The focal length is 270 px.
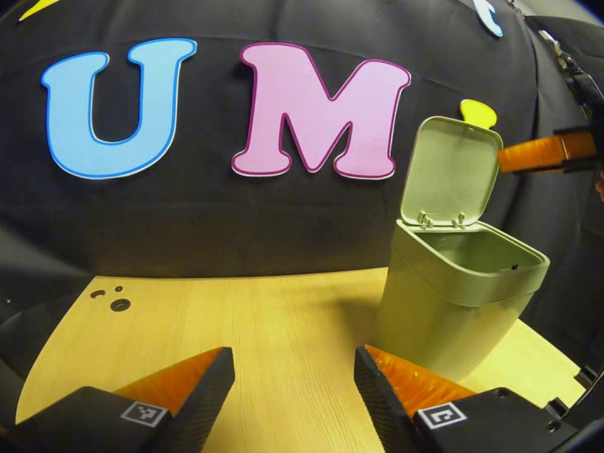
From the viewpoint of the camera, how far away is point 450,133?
0.35 metres

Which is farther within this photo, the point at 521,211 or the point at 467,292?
the point at 521,211

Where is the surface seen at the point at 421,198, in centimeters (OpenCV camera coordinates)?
(19.4, -5.2, 40.2)

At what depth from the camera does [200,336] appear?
0.46 meters

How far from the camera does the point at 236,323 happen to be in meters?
0.51

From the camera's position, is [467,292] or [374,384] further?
[467,292]

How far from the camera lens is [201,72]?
380 mm

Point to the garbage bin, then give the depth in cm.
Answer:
(454, 292), 25.8 cm

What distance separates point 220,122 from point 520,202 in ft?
3.15

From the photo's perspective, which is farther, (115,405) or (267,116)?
(267,116)

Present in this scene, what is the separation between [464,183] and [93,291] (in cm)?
87.1

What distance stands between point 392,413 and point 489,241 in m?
0.45

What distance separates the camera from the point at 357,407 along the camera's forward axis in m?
0.33

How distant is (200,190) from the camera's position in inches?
19.53

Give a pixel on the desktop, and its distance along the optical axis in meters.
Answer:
(275, 318), 0.538 meters

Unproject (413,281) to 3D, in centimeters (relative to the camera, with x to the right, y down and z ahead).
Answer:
(15.6, 8.5, 34.2)

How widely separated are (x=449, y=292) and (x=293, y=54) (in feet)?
1.65

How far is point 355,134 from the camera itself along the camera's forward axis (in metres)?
0.51

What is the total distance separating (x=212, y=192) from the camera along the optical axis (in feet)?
1.66
